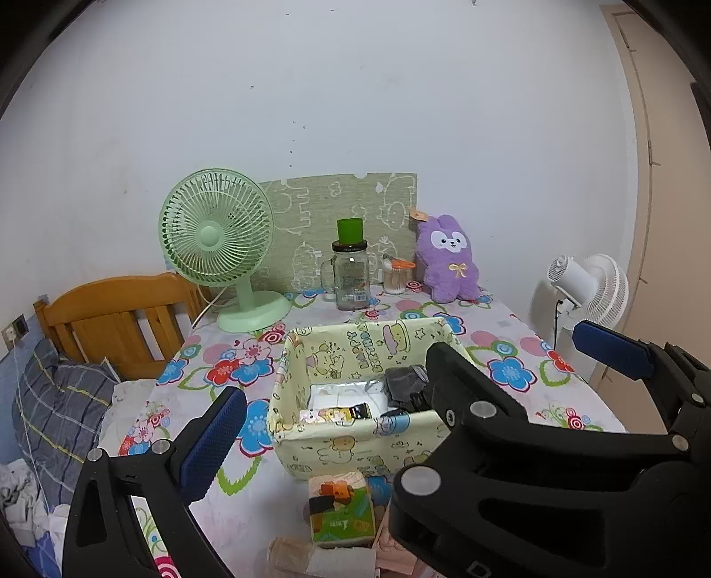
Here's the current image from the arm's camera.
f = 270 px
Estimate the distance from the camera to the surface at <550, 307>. Roughly 838mm.
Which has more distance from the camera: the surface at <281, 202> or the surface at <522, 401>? Probably the surface at <281, 202>.
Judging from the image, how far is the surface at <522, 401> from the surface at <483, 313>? roughly 259mm
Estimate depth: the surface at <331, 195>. The depth is 610mm.
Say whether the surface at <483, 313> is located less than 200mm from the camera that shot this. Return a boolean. False
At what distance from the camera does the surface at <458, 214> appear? 661mm, roughly.
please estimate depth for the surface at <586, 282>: 586mm.
